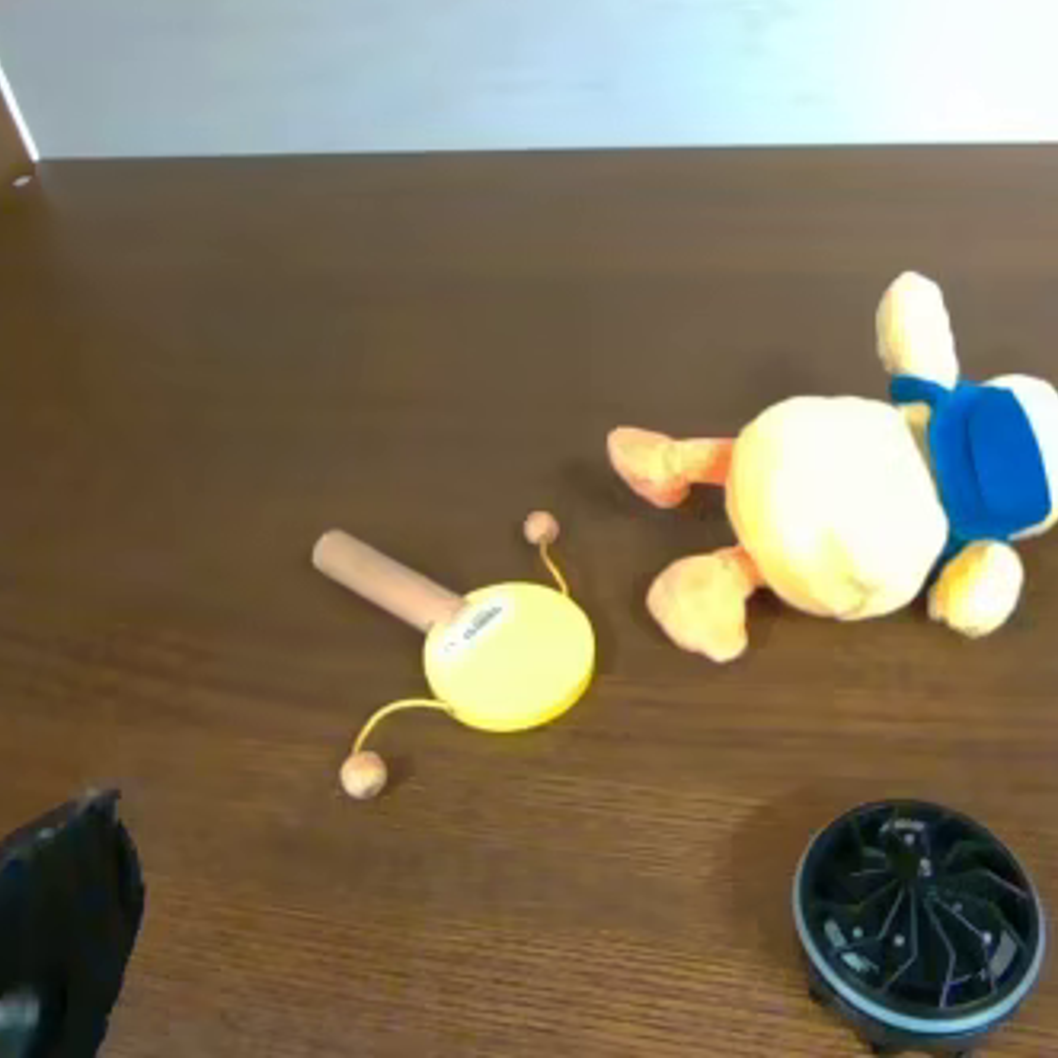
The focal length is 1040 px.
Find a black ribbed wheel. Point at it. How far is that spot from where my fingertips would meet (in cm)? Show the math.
Where the fingertips would meet: pixel (624, 853), depth ≈ 9.5 cm
Black ribbed wheel: pixel (918, 909), depth ≈ 21.8 cm
Ahead = object depth − fingertip depth = 21.8 − 9.5 = 12.3 cm
Right of the fingertips ≈ 6.1 cm
Down from the fingertips ≈ 5.6 cm
Total distance = √(ahead² + right² + down²) = √(12.3² + 6.1² + 5.6²) = 14.8 cm
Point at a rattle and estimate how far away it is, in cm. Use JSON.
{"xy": [513, 631], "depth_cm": 30.9}
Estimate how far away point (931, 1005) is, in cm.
20.6
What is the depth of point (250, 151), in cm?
66.9
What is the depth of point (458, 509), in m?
0.374
